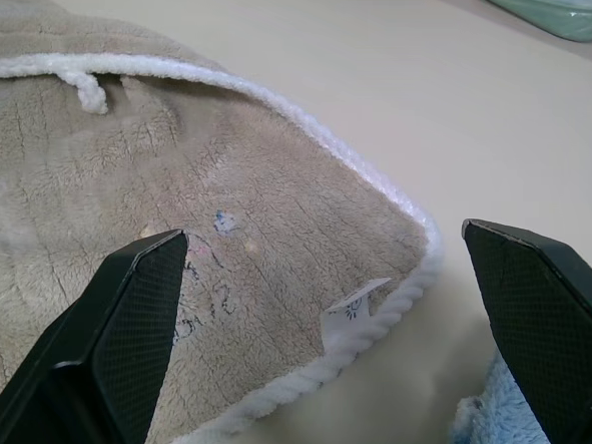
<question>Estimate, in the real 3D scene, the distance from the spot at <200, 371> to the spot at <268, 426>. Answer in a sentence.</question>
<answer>The spot at <200, 371> and the spot at <268, 426> sit about 1.1 inches from each other.</answer>
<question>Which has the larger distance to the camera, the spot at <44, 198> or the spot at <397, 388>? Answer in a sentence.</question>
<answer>Of the spot at <44, 198> and the spot at <397, 388>, the more distant from the viewpoint is the spot at <44, 198>.</answer>
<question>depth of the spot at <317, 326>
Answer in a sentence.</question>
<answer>Seen from the camera, the spot at <317, 326> lies at a depth of 5.8 inches.</answer>
